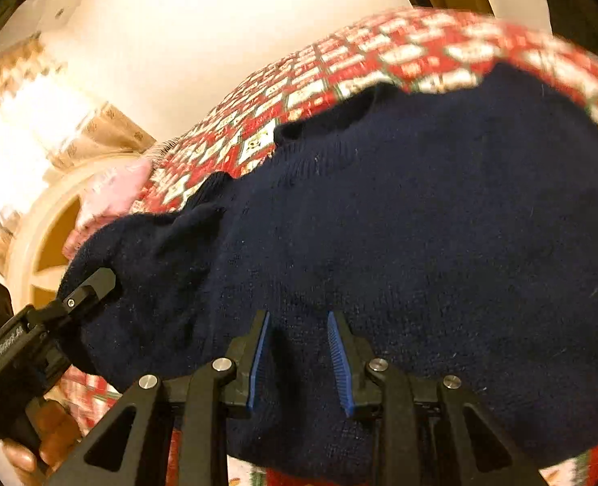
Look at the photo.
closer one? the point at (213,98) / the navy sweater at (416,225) navy sweater at (416,225)
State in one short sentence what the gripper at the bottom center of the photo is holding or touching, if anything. Its jaws are open over the dark navy knit garment and don't appear to be gripping anything.
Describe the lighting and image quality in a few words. Warm indoor light, bright upper left, slightly blurry
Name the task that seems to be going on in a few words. Handling or folding a garment
